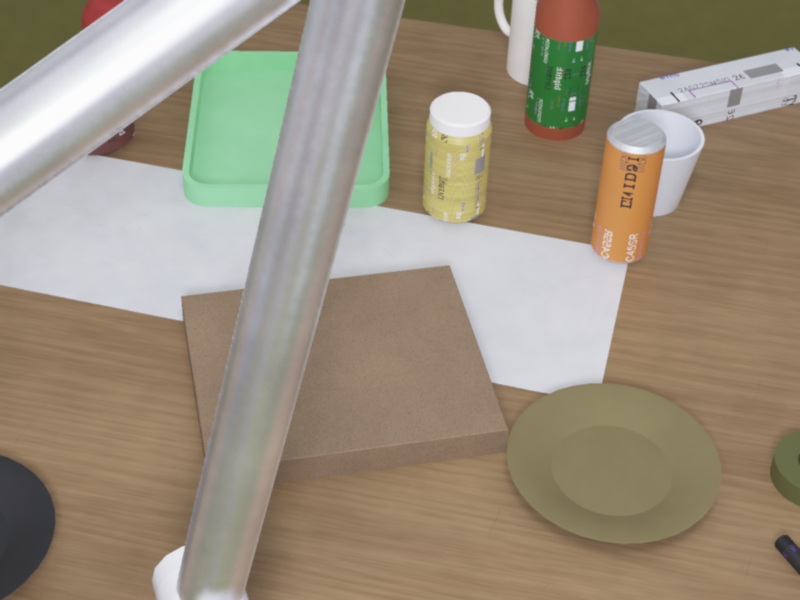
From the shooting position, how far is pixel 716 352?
4.306 ft

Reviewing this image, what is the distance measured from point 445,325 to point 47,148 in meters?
0.714

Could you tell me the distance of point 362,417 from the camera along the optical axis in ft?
3.948

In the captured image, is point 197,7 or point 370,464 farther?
point 370,464

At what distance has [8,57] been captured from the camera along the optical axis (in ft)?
10.157

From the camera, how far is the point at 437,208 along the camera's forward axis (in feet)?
4.669

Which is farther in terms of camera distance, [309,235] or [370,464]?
[370,464]

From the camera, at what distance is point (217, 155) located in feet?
4.922

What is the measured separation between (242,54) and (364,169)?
0.719 ft

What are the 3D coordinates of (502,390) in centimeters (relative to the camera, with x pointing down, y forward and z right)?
(7.7, 127.0, 8.7)

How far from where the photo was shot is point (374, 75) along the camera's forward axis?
0.677 m

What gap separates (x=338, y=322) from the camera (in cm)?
128.5

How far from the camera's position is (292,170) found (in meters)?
0.706

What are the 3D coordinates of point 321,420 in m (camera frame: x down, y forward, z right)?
(0.097, 1.199, -0.063)

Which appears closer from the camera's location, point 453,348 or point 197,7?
point 197,7

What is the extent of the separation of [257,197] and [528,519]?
0.450 meters

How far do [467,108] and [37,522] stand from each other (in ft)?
1.767
